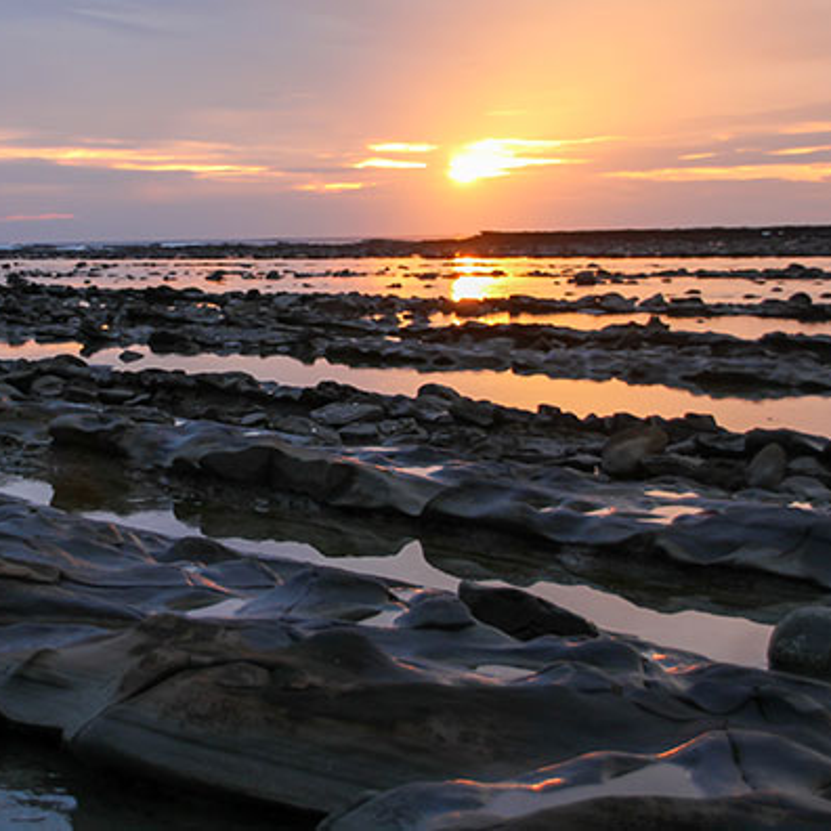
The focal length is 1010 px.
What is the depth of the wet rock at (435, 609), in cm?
395.3
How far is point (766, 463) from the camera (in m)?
7.471
